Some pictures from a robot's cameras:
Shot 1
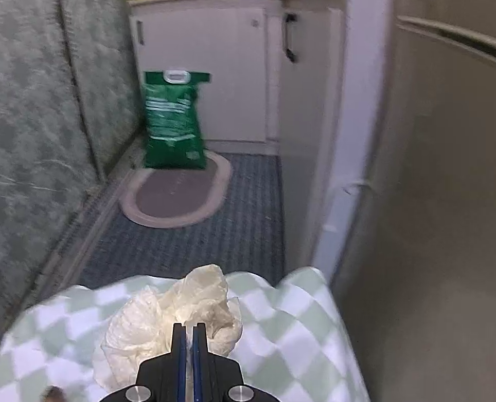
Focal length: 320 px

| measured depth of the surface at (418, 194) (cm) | 28 |
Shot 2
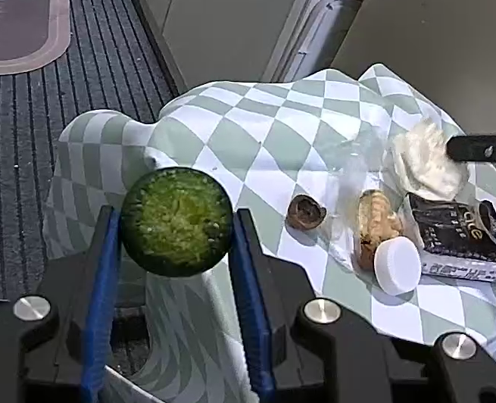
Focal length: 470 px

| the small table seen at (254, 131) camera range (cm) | 28 |
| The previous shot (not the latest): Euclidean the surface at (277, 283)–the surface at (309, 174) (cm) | 40 |
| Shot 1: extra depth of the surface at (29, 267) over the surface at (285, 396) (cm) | 42 |
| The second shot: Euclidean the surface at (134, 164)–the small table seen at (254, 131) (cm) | 8 |
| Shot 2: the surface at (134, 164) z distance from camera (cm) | 25 |
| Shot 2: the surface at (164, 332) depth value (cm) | 31 |
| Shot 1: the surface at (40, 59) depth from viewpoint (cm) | 60 |
